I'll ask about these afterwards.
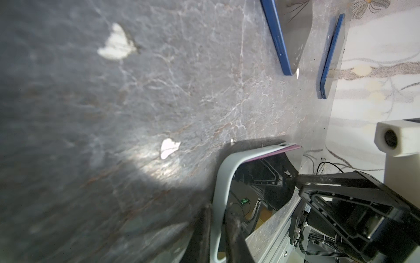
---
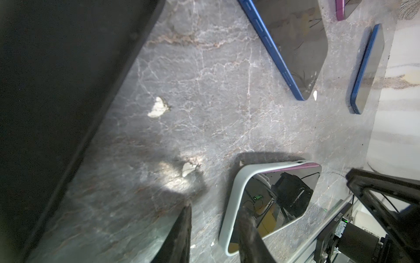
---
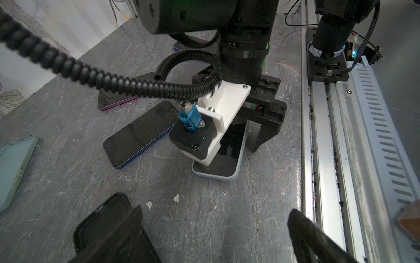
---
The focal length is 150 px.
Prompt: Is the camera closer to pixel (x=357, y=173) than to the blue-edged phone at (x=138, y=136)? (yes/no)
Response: Yes.

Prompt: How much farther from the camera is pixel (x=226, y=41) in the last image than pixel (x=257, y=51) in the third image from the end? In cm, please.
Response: 3.4 cm.

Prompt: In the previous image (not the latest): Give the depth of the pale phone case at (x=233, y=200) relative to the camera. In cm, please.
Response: About 11.4 cm.

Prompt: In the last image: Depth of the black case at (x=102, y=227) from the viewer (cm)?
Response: About 20.5 cm.

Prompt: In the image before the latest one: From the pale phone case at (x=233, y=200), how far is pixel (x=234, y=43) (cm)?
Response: About 10.8 cm.

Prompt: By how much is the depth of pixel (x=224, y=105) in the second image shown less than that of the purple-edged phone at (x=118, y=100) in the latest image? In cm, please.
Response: 23.8 cm.

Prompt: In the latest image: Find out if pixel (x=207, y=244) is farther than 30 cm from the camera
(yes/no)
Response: No.

